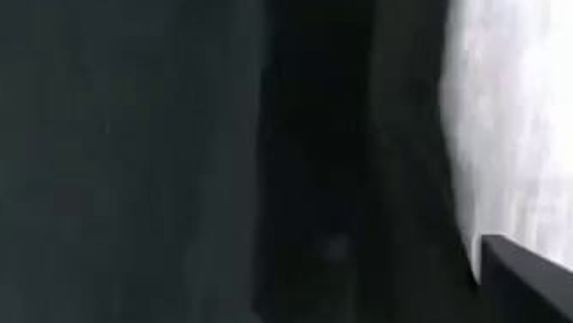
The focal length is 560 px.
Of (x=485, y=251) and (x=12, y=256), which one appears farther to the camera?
(x=12, y=256)

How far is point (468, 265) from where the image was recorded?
155mm

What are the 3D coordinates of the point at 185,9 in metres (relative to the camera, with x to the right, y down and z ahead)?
(-0.028, -0.043, 0.166)

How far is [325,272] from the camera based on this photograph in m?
0.09

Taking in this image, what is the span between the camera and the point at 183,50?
166 millimetres

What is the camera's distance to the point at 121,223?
16.8cm

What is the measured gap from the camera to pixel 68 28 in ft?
0.56

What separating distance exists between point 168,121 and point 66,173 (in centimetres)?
3.3

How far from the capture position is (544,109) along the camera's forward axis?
15.2cm

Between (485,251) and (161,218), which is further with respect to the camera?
(161,218)

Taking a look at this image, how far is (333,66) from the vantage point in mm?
160

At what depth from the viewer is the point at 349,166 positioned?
15.8 cm

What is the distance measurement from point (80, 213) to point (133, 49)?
5.0 centimetres

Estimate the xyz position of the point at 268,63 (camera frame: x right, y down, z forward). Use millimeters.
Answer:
(-5, -28, 162)

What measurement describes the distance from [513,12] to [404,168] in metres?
0.05

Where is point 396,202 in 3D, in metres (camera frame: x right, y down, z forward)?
(0.031, 0.012, 0.156)

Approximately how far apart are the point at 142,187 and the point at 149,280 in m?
0.03

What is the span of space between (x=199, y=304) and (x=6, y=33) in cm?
9.5

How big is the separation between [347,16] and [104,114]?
0.247 feet

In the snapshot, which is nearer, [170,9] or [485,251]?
[485,251]

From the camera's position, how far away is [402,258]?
15.6cm
